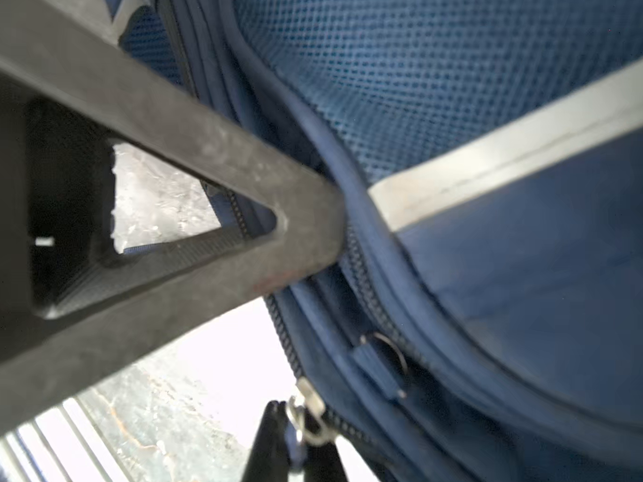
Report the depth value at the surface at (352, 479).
18.7 cm

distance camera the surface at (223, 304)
6.5 cm

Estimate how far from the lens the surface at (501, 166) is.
5.8 cm

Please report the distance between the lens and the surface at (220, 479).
20.4 cm

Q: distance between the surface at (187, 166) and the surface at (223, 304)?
2.7 cm

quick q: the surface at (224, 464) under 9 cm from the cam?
no

